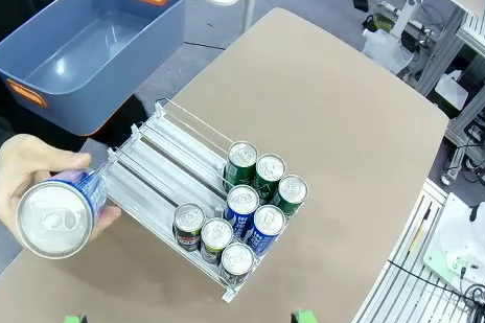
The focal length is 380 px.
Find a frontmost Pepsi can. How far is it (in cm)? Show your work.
Location: (269, 216)
Edges: (253, 226), (277, 235)
Apparent span = √((277 − 253)² + (235 − 226)²) = 26 px
Real span ≈ 4.2 cm
Depth = focal length × real span ÷ apparent span = 380 × 4.2 ÷ 26 = 61.4 cm
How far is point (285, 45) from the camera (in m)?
0.922
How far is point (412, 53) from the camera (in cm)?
204.9
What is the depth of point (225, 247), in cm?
59.1
